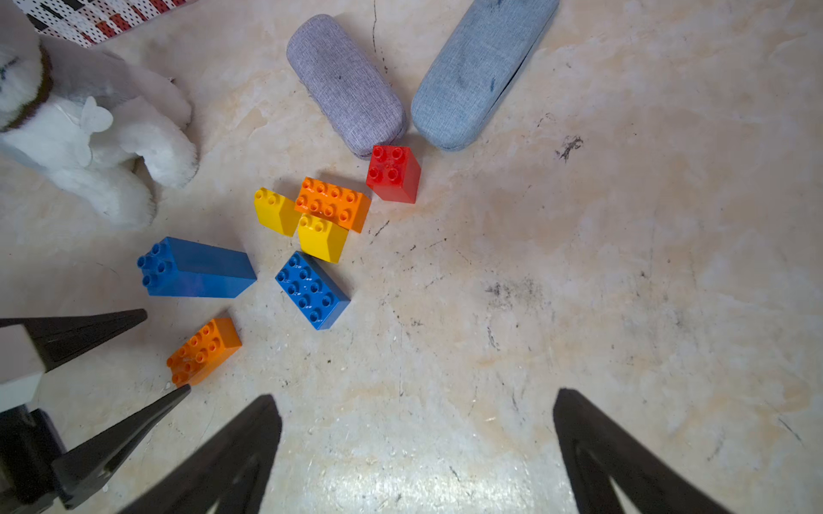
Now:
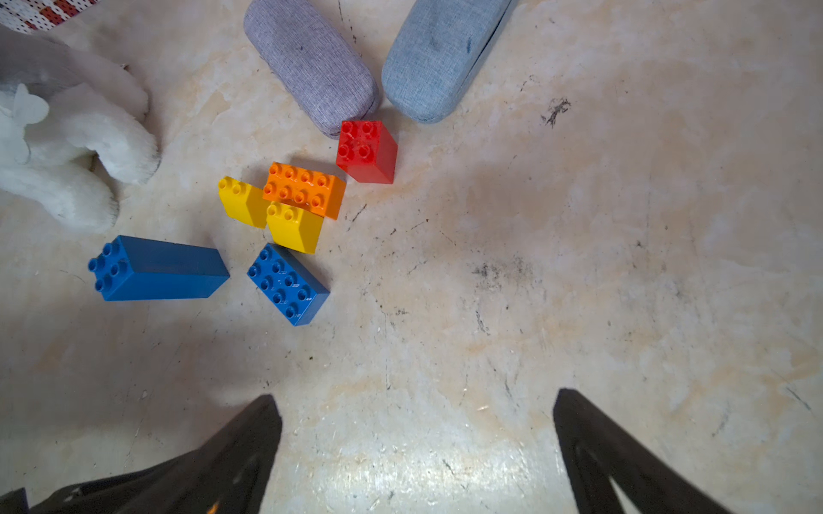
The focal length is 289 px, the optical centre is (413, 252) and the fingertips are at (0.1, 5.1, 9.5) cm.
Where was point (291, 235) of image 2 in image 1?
[319, 245]
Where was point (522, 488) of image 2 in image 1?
[524, 499]
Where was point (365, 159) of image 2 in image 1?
[393, 181]
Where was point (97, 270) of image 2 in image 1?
[145, 266]
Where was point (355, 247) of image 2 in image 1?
[376, 259]
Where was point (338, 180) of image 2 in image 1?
[365, 197]
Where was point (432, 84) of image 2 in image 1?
[457, 117]
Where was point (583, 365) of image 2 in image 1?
[587, 384]
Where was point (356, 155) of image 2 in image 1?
[385, 177]
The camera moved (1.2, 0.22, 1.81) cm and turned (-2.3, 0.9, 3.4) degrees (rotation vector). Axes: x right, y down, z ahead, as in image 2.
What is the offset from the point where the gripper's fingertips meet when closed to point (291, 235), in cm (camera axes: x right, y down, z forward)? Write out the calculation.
Same point in image 1: (319, 245)
Lens distortion: small
Corrected for the turn = (319, 245) rotated by (2.3, -0.9, -3.4) degrees = (313, 239)
Disparity in x = 313 - 291 = 22 px
Pixels from centre = 313 - 413 = -100 px
Depth = (focal length · move right - pixels from centre · move ahead) / disparity = (289 · 1.2 - (-100) · 1.81) / 22 = (346.8 - (-181)) / 22 = 527.8 / 22 = 24.0 cm
Right of the camera = (x - centre x) · depth / focal length = (291 - 413) · 24.0 / 289 = -10.1 cm
Down from the camera = (y - centre y) · depth / focal length = (235 - 252) · 24.0 / 289 = -1.4 cm
From the fingertips = (right, down, depth) - fingertips = (-10.1, -1.4, 24.0) - (0.1, 5.1, 9.5) = (-10.2, -6.5, 14.5) cm
Is that point where the fingertips would close? no
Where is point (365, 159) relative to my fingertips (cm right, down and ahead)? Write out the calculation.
Same point in image 1: (393, 181)
Lens distortion: small
Corrected for the turn = (393, 181) rotated by (2.3, -0.9, -3.4) degrees = (384, 170)
Disparity in x = 384 - 365 = 19 px
Pixels from centre = 384 - 413 = -29 px
Depth = (focal length · move right - pixels from centre · move ahead) / disparity = (289 · 1.2 - (-29) · 1.81) / 19 = (346.8 - (-52.49)) / 19 = 399.29 / 19 = 21.0 cm
Right of the camera ≈ -3.5 cm
Down from the camera ≈ -6.4 cm
From the fingertips = (right, down, depth) - fingertips = (-3.5, -6.4, 21.0) - (0.1, 5.1, 9.5) = (-3.6, -11.5, 11.5) cm
Is that point where the fingertips would close? no
